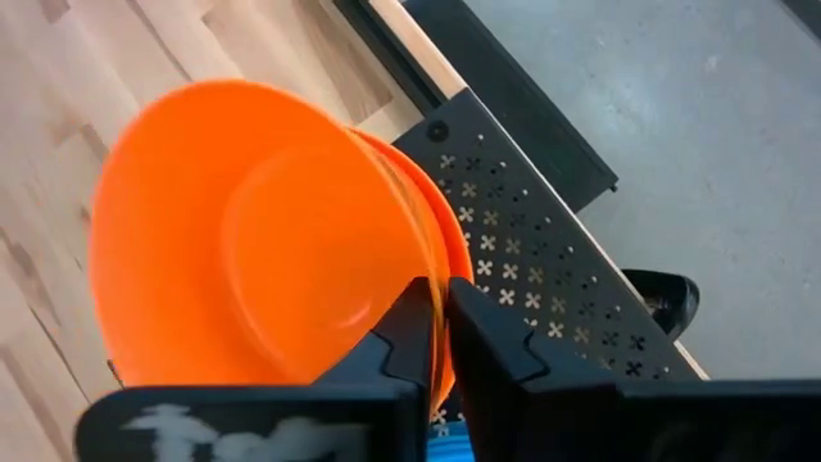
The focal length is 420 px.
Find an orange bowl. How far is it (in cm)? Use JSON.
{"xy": [257, 258], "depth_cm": 15.6}
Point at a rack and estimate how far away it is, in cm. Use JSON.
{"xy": [540, 243], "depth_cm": 18.3}
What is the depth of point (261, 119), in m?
0.128
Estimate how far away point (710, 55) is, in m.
1.123
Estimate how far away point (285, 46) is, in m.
0.345
